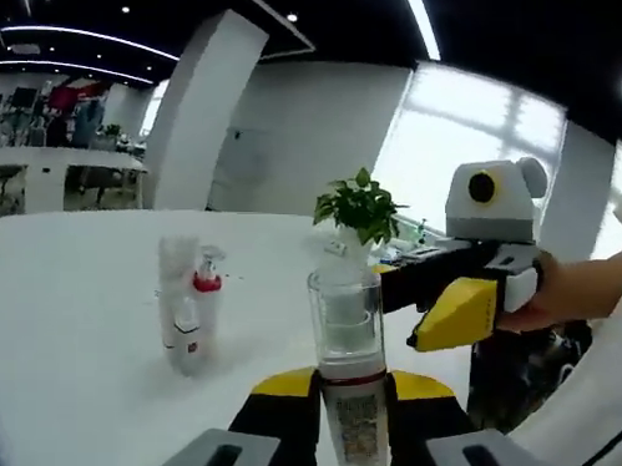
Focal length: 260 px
Quick one: depth of the red-collared pump bottle @ (201, 308) (m)?
0.3 m.
Quick one: depth of the small potted plant @ (358, 212) (m)?
1.1 m.
Quick one: depth of the tube @ (177, 295) (m)?
0.3 m.
